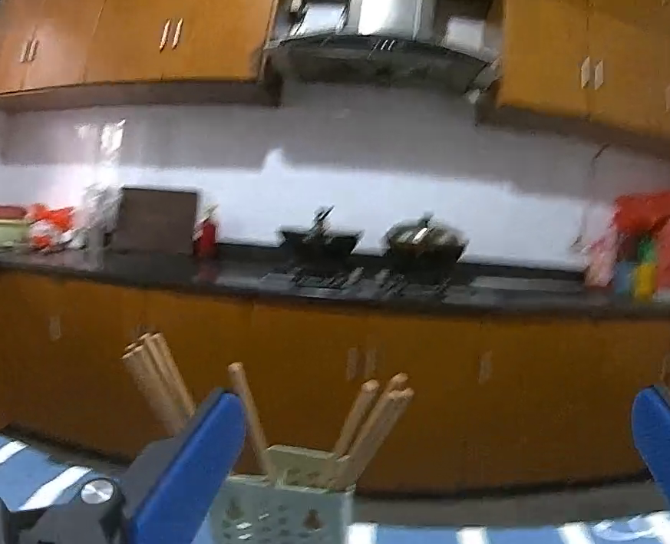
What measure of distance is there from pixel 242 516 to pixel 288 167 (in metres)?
1.794

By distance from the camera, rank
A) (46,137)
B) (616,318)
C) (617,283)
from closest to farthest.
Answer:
(616,318)
(617,283)
(46,137)

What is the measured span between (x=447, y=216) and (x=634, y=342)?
954 millimetres

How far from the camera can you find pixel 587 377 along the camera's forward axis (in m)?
1.467

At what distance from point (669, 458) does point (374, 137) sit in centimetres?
202.5

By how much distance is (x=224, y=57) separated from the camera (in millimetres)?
1644

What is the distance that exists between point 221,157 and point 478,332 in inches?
52.79

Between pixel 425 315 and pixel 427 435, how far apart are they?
421mm

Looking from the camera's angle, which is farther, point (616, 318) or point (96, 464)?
point (96, 464)

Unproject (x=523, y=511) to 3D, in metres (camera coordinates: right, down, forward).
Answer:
(0.635, 0.879, 1.449)

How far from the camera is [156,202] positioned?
2.031 meters

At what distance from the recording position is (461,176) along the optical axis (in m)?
1.989

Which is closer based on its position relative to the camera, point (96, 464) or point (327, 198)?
point (96, 464)

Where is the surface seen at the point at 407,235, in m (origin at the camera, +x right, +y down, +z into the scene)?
(0.260, -0.131, 1.694)

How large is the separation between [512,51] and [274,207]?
46.47 inches

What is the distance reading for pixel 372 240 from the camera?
2.029 meters

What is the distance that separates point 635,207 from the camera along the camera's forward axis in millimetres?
1826

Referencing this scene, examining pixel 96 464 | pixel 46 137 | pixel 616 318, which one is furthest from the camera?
pixel 46 137

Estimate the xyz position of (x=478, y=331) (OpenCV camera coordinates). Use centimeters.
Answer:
(46.3, 19.5, 147.8)

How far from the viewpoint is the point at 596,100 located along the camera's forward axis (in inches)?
61.79

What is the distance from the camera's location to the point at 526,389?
148.6 cm

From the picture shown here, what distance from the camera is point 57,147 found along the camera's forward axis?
2.107 metres

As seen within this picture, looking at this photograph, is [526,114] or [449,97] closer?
[526,114]
